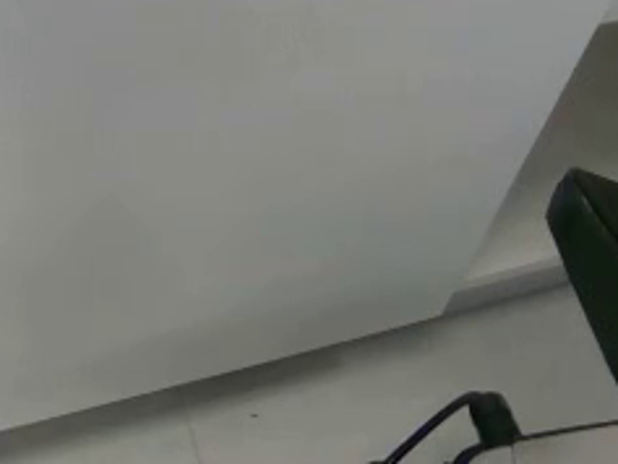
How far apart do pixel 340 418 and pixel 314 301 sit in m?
0.190

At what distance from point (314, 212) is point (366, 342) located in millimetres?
320

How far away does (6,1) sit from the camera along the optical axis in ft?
1.075

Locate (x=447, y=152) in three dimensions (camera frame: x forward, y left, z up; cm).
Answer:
(54.6, -8.2, 4.8)

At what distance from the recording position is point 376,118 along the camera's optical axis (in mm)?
490

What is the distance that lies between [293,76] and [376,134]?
8.4 centimetres

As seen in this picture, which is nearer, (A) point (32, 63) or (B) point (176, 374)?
(A) point (32, 63)

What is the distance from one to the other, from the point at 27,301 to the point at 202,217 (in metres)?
0.117

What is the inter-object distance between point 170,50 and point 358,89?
11.6 cm

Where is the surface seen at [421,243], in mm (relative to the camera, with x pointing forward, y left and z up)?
(630, -77, -9)

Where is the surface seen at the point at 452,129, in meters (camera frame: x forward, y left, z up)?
(0.527, -0.082, 0.061)

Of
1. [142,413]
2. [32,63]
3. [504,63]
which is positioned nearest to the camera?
[32,63]

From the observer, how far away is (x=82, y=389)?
1.987 feet

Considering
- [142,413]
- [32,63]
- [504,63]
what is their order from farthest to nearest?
[142,413] > [504,63] > [32,63]

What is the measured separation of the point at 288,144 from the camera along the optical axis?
476 millimetres

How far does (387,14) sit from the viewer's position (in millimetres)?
426

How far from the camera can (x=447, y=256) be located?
662 mm

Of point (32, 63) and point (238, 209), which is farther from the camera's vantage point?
point (238, 209)

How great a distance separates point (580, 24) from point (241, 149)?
0.199 m

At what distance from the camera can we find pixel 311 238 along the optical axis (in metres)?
0.564

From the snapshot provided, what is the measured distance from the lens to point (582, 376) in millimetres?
856

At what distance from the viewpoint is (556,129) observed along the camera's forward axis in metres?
0.859
